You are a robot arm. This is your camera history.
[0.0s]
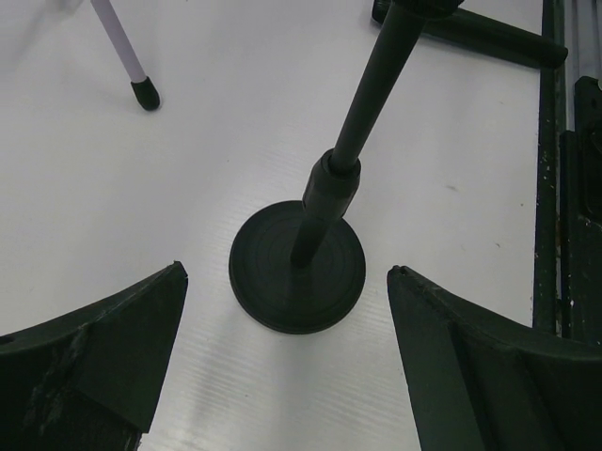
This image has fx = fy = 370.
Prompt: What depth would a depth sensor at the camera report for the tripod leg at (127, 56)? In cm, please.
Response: 30.8 centimetres

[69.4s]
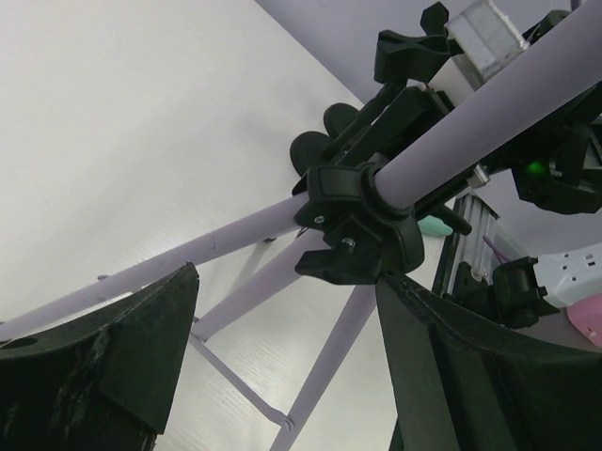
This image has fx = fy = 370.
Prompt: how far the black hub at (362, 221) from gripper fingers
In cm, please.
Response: 3.7 centimetres

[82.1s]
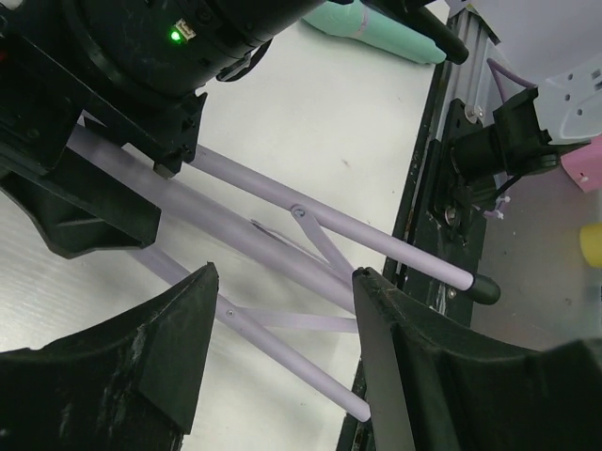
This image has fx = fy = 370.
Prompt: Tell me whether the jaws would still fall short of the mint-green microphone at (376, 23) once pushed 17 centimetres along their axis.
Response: Yes

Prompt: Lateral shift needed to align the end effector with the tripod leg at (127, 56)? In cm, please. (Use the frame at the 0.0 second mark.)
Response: Left by 14.2 centimetres

